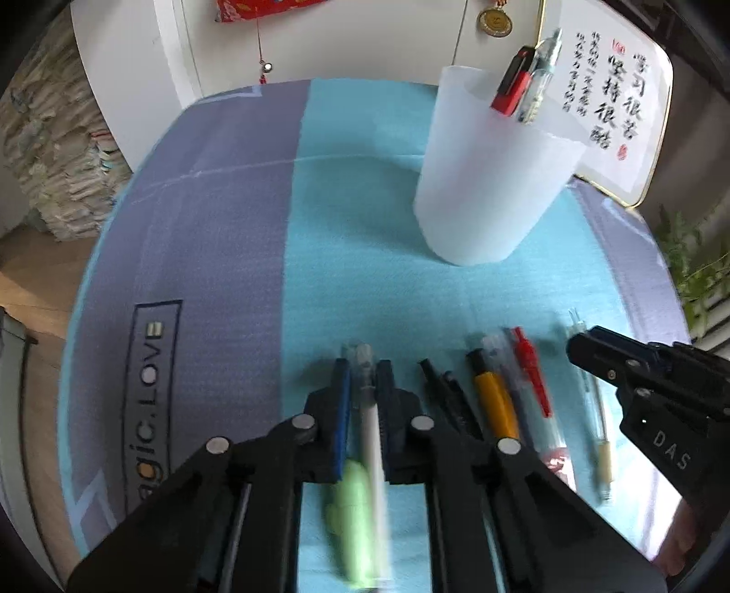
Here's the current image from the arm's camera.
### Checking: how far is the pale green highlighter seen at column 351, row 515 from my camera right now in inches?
3.6 inches

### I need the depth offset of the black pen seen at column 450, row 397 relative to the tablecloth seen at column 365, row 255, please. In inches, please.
-1.4 inches

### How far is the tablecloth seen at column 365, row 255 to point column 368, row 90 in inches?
9.3 inches

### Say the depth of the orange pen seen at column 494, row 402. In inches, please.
4.6 inches

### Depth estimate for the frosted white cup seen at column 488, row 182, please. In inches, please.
4.0 inches

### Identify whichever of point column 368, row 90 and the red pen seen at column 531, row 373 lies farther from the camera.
Point column 368, row 90

